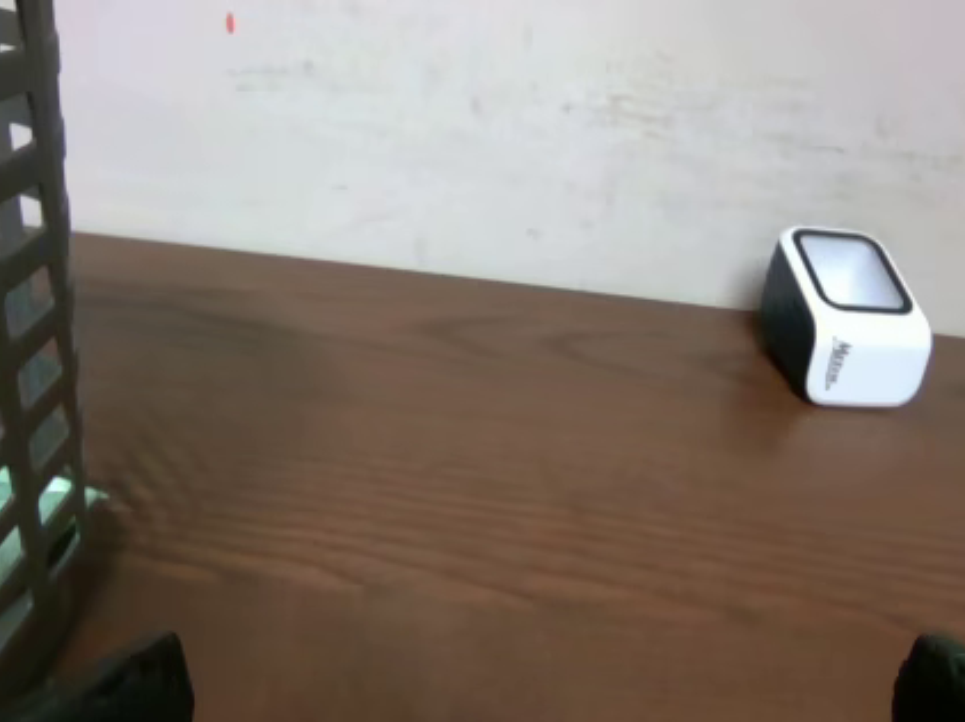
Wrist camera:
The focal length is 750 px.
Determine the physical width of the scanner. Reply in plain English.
The scanner is roughly 0.118m across.

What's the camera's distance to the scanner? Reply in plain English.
By my estimate, the scanner is 0.476m from the camera.

